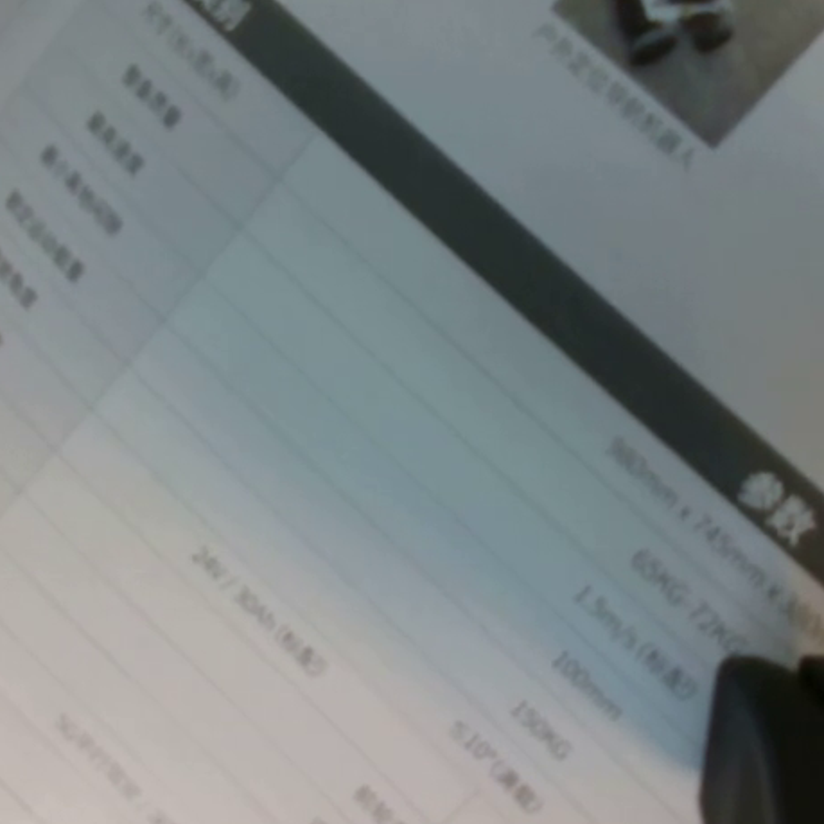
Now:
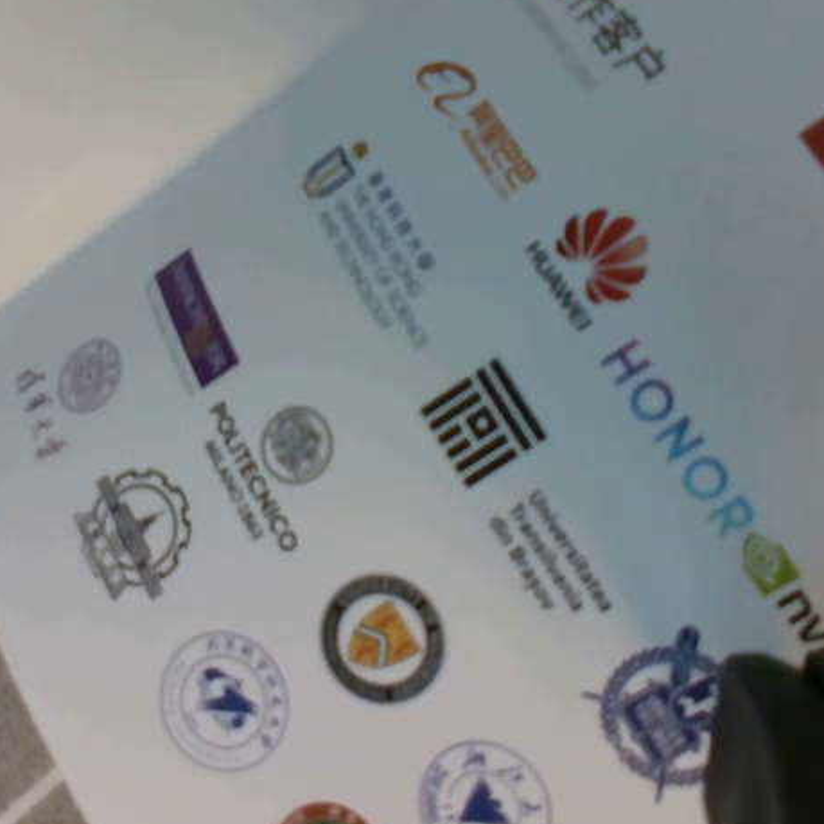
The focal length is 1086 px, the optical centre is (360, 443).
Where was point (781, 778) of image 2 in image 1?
on the gripper
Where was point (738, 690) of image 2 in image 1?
on the gripper
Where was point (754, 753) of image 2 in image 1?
on the gripper
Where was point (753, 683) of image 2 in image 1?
on the gripper
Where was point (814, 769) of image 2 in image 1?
on the gripper
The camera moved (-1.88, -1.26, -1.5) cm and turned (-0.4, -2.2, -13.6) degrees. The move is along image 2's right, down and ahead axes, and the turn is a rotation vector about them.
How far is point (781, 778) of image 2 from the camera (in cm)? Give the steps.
Same point in image 1: it moves with the camera, so can't triangulate
Depth by eye ≈ 9.2 cm
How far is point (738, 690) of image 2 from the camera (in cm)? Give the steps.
Same point in image 1: it moves with the camera, so can't triangulate
Depth by eye ≈ 11.0 cm
